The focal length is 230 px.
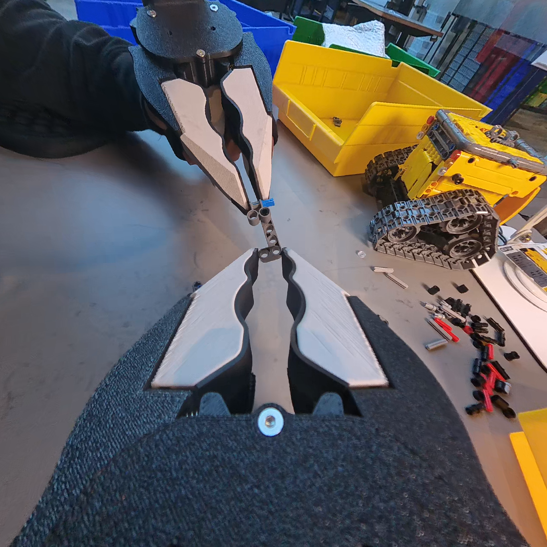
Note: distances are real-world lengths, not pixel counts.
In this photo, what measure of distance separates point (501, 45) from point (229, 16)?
218.44 inches

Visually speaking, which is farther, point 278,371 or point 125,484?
point 278,371

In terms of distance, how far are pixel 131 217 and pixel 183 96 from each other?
12.1 cm

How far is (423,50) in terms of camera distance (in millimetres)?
4208

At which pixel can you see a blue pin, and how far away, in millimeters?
[267, 202], 155 millimeters

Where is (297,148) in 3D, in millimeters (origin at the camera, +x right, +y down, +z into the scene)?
(38, -204, 375)

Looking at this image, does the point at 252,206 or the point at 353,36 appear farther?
the point at 353,36

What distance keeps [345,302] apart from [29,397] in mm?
182

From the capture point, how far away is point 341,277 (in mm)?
235

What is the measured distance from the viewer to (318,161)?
0.37 m

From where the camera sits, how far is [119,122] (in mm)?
263

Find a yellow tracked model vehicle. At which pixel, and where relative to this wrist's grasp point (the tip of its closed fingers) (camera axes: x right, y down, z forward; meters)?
(458, 192), offset (0.189, -0.068, 0.081)

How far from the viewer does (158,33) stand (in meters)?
0.15

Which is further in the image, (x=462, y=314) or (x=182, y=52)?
(x=462, y=314)

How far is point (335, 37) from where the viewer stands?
50.3 cm

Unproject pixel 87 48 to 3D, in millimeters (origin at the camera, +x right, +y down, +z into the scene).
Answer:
(-174, -211, 215)

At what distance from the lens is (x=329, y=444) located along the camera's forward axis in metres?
0.05

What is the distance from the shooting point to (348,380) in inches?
2.52

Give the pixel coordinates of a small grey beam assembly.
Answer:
(271, 234)
